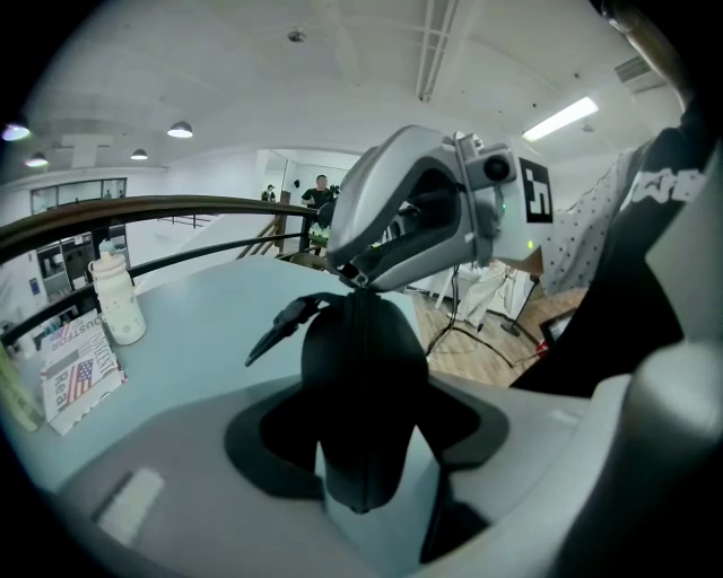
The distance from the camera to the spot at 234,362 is 0.8 feet.
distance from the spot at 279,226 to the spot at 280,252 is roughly 1.8 feet
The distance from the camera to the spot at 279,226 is 10.3 feet.
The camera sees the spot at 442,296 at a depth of 8.6 feet.
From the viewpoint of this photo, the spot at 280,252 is 11.0 feet away.
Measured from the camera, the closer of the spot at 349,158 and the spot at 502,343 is the spot at 502,343.
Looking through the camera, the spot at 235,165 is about 9.5 feet away.
